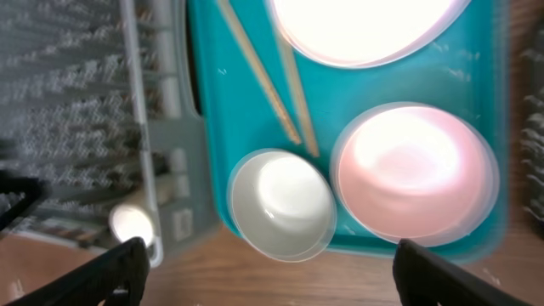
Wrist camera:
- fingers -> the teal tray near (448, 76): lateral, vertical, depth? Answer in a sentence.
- Getting the fingertips onto the teal tray near (448, 76) requires moving 0.162 m to the right, 0.030 m up and 0.185 m forward.
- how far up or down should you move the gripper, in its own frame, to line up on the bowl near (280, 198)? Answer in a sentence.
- The up/down offset of the bowl near (280, 198) from the tool axis, in the tool frame, is 0.123 m down.
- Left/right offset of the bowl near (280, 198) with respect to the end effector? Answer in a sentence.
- Laterally, the bowl near (280, 198) lies away from the gripper tips by 0.012 m to the right.
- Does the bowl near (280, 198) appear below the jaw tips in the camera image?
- No.
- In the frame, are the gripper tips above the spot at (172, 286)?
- Yes.
